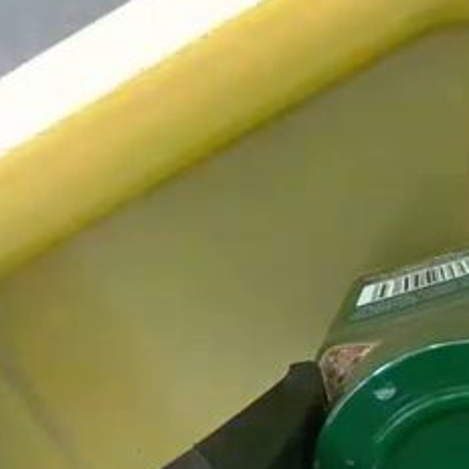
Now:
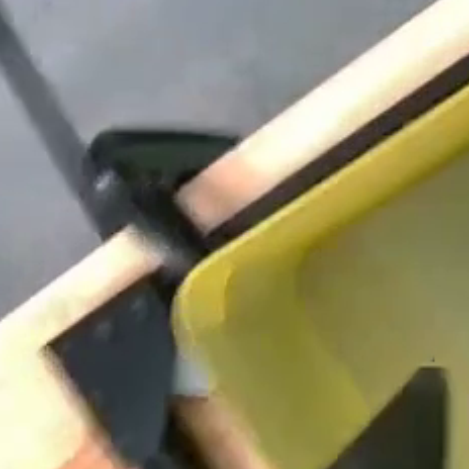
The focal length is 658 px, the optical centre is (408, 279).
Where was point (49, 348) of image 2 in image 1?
out of view
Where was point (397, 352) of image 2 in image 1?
[114, 411]
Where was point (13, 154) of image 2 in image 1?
out of view
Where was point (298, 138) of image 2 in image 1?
out of view
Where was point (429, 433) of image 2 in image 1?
on the gripper
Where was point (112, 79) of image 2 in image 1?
out of view
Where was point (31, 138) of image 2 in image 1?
out of view
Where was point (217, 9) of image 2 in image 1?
out of view
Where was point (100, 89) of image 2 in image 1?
out of view
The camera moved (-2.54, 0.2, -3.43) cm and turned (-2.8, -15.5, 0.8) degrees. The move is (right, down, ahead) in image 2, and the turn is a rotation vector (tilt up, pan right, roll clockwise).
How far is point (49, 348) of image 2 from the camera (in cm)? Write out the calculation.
Same point in image 1: out of view, so can't triangulate
Estimated depth ≈ 24.5 cm
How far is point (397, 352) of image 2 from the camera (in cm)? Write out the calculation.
Same point in image 1: (114, 411)
Lens distortion: small
Corrected for the turn = (114, 411) rotated by (2.8, 15.5, -0.8) degrees = (312, 372)
Shift in x = 312 - 397 = -85 px
Pixels from centre = 312 - 408 = -96 px
Depth = (focal length * move right - pixels from centre * move ahead) / shift = (658 * (-2.54) - (-96) * (-3.43)) / (-85) = (-1671.32 - 329.28) / (-85) = -2000.6 / (-85) = 23.5 cm
